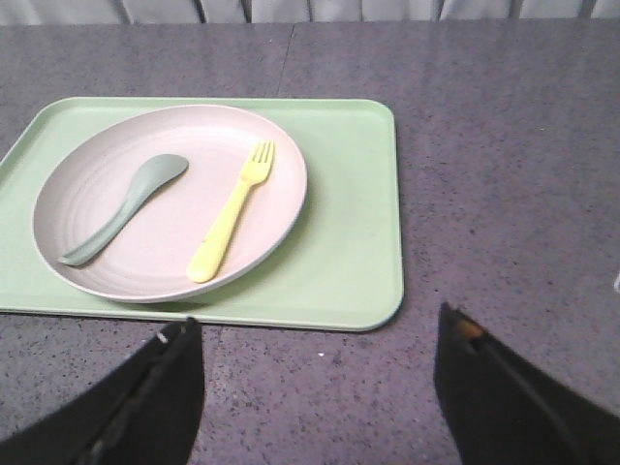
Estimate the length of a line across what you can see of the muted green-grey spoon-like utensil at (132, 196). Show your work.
Real size: about 13.7 cm
Edges: (63, 263), (176, 155)
Apparent size = sqrt((176 - 63)^2 + (263 - 155)^2) = 156 px
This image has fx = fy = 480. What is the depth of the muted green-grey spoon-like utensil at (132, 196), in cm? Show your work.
Depth = focal length * real size / apparent size = 480 * 13.7 / 156 = 42.2 cm
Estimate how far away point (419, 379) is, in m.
0.311
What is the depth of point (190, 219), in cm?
41.2
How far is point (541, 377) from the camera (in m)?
0.083
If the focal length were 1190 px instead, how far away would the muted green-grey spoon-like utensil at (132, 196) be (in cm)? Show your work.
Depth = focal length * real size / apparent size = 1190 * 13.7 / 156 = 104.5 cm
